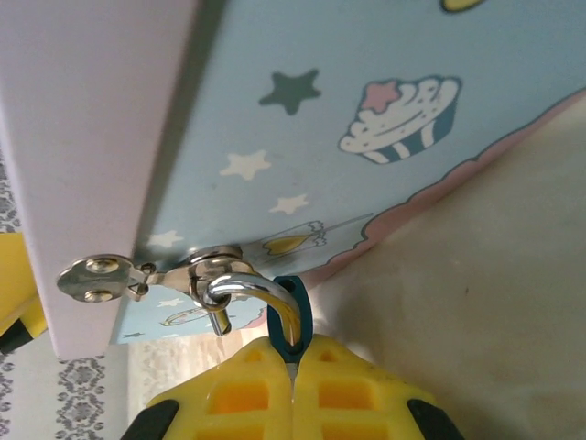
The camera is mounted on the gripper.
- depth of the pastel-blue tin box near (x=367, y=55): 1.7 inches
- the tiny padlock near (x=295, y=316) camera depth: 3.3 inches
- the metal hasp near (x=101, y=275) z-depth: 2.8 inches
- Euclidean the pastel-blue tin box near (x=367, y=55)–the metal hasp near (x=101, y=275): 2.5 inches
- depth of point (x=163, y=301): 3.9 inches
